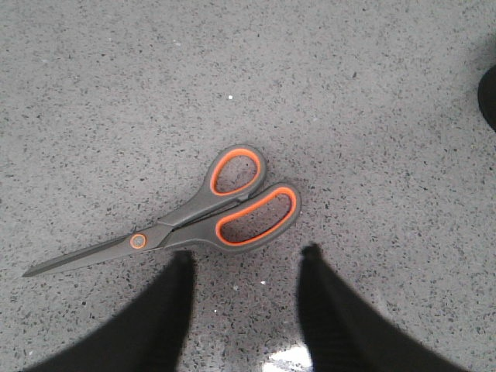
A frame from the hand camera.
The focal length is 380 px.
[request] how much further does the gripper need to advance to be level with the scissors
I need it in inches.
[reply] 6 inches in the pointing direction.
[request] Relative to the TCP, is the scissors off to the right? True or false?
[reply] False
